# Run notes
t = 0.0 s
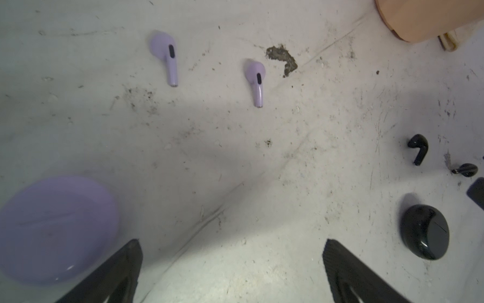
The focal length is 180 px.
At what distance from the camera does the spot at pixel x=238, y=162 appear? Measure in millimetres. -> The estimated depth of the spot at pixel x=238, y=162 from the camera is 140 millimeters.
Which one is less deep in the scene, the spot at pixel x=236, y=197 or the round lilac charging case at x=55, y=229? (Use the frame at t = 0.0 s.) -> Of the spot at pixel x=236, y=197 and the round lilac charging case at x=55, y=229, the camera is closer to the round lilac charging case at x=55, y=229.
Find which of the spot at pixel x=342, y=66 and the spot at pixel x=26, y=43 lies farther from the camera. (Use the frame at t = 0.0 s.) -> Looking at the spot at pixel x=342, y=66 and the spot at pixel x=26, y=43, the one further back is the spot at pixel x=342, y=66.
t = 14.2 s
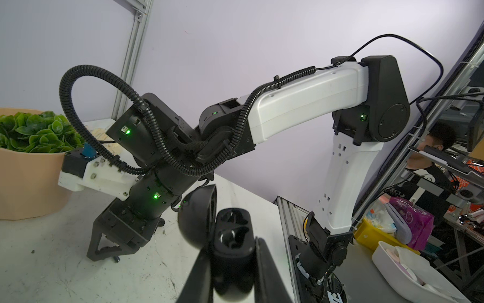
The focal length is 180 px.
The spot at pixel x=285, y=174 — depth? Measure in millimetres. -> The distance between the camera and the spot at pixel x=285, y=174 comes out to 746 millimeters.
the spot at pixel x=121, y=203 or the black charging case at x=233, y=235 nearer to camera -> Of the spot at pixel x=121, y=203 and the black charging case at x=233, y=235, the one in front from the camera's view is the black charging case at x=233, y=235.
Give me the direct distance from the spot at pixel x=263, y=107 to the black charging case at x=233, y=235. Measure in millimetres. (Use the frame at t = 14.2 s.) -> Going straight from the spot at pixel x=263, y=107 to the black charging case at x=233, y=235 covers 179 millimeters.
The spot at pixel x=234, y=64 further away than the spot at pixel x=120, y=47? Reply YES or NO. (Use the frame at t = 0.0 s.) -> YES
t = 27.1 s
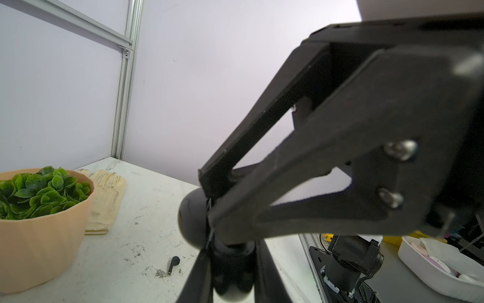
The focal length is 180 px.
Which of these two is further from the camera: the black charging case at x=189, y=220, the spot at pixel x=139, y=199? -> Between the black charging case at x=189, y=220 and the spot at pixel x=139, y=199, the object deeper in the scene is the spot at pixel x=139, y=199.
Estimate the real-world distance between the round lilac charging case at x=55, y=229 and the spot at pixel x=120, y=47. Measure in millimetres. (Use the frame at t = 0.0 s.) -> The direct distance between the round lilac charging case at x=55, y=229 and the spot at pixel x=120, y=47 works out to 105 millimeters.
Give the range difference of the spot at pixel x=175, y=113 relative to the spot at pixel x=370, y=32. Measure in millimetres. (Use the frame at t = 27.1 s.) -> The depth of the spot at pixel x=175, y=113 exceeds that of the spot at pixel x=370, y=32 by 611 millimeters.
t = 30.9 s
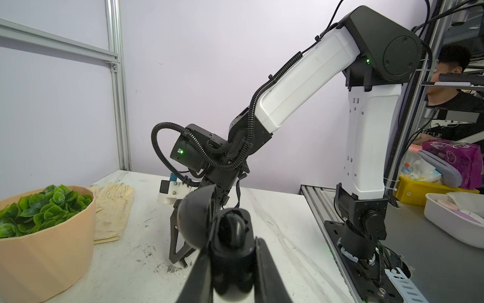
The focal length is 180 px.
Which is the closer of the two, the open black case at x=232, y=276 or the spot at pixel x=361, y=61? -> Measured from the camera, the closer of the open black case at x=232, y=276 and the spot at pixel x=361, y=61 is the open black case at x=232, y=276.
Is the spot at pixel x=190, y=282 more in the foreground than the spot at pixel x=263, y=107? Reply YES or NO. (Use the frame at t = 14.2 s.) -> YES
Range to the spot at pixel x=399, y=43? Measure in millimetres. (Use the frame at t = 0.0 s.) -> The distance between the camera and the spot at pixel x=399, y=43 comes out to 228 millimeters.
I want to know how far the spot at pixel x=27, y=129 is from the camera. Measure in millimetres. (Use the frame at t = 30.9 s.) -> The image puts the spot at pixel x=27, y=129 at a depth of 410 millimeters.
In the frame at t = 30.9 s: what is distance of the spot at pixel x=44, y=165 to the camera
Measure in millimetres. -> From the lens, the spot at pixel x=44, y=165 is about 457 millimeters away.
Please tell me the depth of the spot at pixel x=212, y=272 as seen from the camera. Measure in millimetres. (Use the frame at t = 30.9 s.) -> From where the picture was taken, the spot at pixel x=212, y=272 is about 77 millimeters away.
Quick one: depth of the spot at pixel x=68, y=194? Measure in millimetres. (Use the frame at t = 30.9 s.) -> The depth of the spot at pixel x=68, y=194 is 315 millimeters.
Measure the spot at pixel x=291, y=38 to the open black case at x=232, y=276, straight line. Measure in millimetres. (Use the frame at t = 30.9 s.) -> The vector from the spot at pixel x=291, y=38 to the open black case at x=232, y=276 has a length of 674 millimeters.
